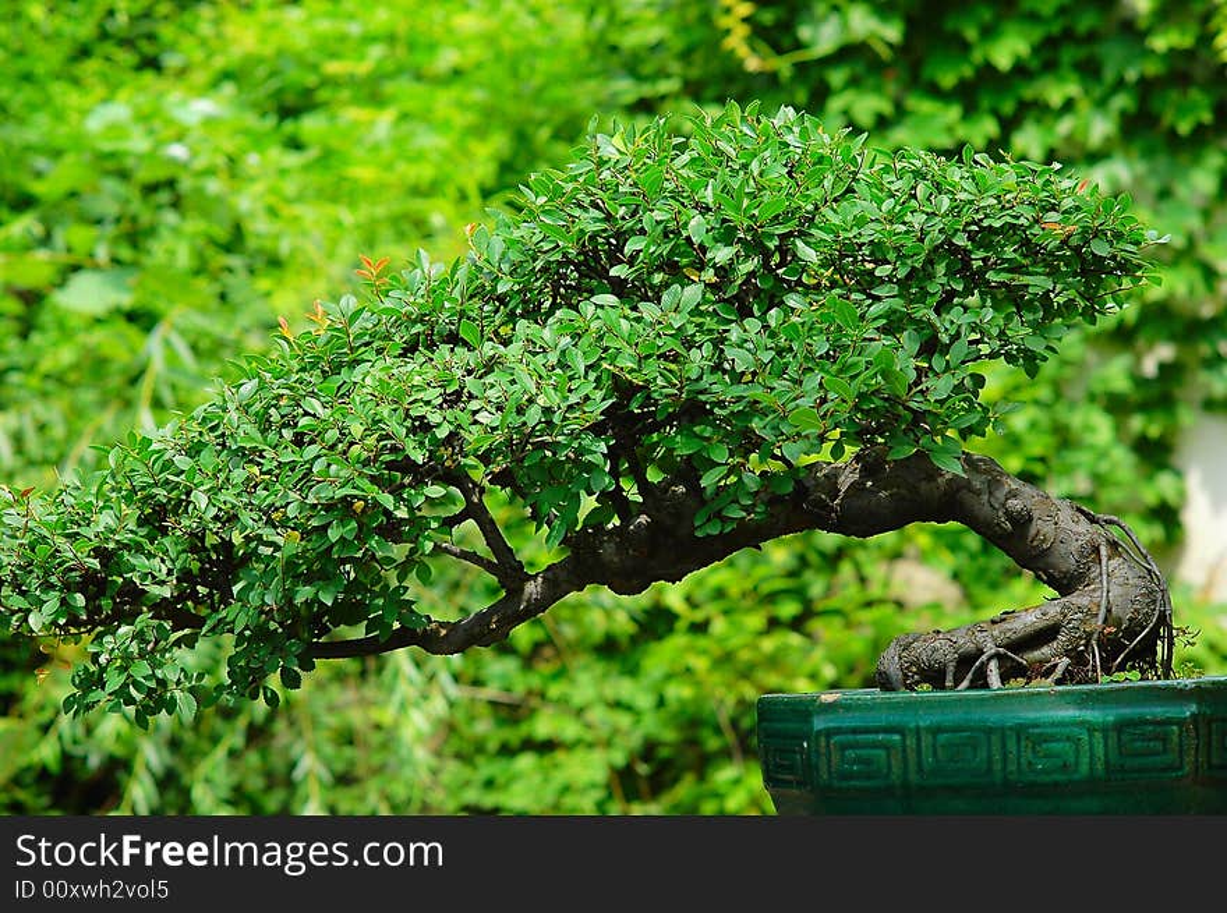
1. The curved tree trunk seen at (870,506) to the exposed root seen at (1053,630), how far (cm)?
Close to 14.5cm.
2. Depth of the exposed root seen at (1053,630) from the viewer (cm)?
Around 138.4cm.
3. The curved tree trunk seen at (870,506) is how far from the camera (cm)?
Around 139.5cm.
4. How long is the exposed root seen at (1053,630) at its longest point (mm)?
199mm.
